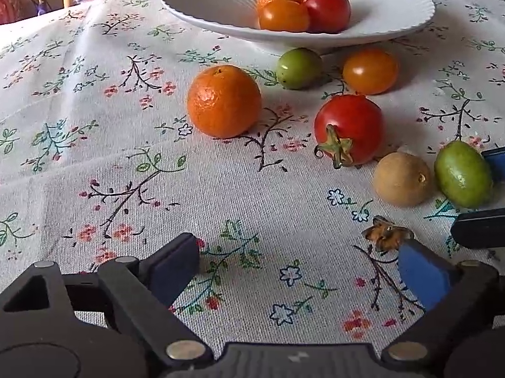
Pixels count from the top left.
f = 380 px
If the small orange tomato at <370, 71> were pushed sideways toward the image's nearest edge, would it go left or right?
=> right
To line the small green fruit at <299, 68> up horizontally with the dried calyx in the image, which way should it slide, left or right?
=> right
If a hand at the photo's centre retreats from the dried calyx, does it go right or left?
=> left
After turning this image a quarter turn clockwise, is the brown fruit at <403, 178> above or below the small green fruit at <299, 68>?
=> below
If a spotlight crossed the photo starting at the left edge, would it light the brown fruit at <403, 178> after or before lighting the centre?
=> after
